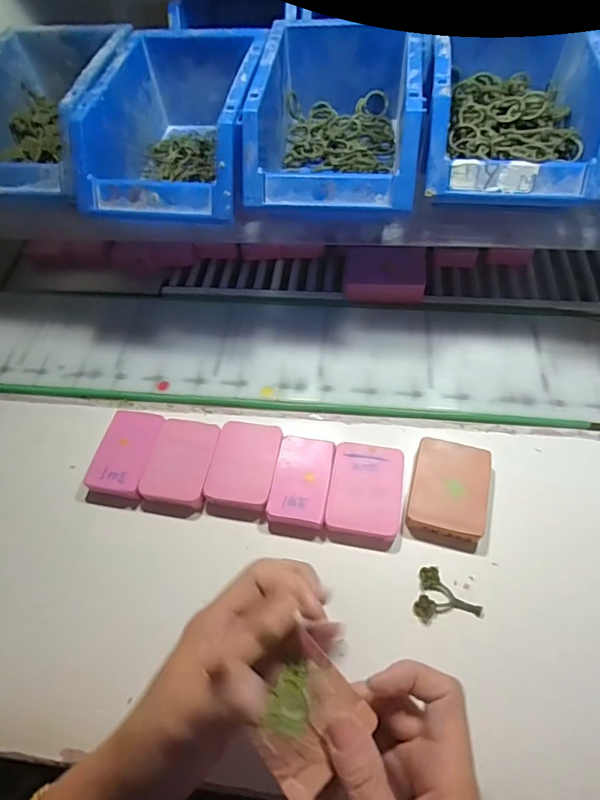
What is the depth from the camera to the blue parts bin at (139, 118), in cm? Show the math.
Edge pixels: (70, 126), (237, 126)
Physical size across the view ≈ 13.5 cm
Size in pixels = 237 − 70 = 167 px
Focal length ≈ 480 px
Depth = focal length × physical size / size in pixels = 480 × 13.5 / 167 = 38.8 cm
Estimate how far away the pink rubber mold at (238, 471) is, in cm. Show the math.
Edge pixels: (252, 423), (230, 518)
Physical size across the view ≈ 7.8 cm
Size in pixels = √((252 − 230)² + (518 − 423)²) = 98 px
Depth = focal length × physical size / size in pixels = 480 × 7.8 / 98 = 38.2 cm
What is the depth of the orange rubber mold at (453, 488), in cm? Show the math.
Edge pixels: (459, 444), (440, 546)
Physical size across the view ≈ 7.8 cm
Size in pixels = √((459 − 440)² + (546 − 444)²) = 104 px
Depth = focal length × physical size / size in pixels = 480 × 7.8 / 104 = 36.0 cm
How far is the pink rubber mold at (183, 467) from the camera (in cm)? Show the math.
Edge pixels: (188, 420), (166, 514)
Physical size across the view ≈ 7.8 cm
Size in pixels = √((188 − 166)² + (514 − 420)²) = 97 px
Depth = focal length × physical size / size in pixels = 480 × 7.8 / 97 = 38.6 cm
